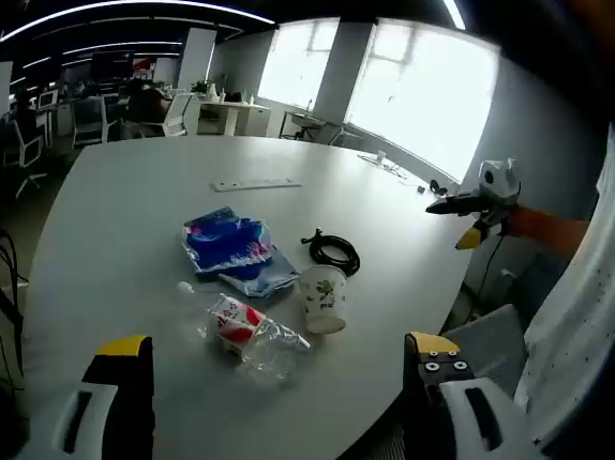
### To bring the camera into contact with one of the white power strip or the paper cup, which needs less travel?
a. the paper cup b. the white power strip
a.

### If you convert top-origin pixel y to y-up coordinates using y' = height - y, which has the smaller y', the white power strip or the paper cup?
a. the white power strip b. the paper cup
b.

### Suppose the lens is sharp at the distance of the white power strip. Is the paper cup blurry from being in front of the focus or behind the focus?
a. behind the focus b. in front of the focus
b.

